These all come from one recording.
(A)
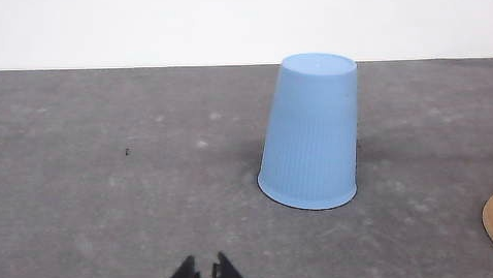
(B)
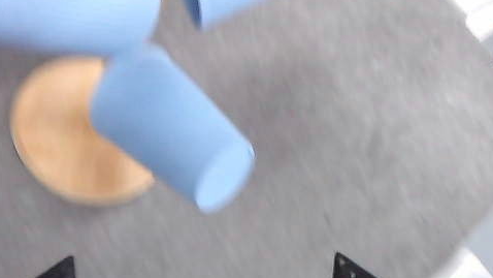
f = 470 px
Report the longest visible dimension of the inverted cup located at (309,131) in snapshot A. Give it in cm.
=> 13 centimetres.
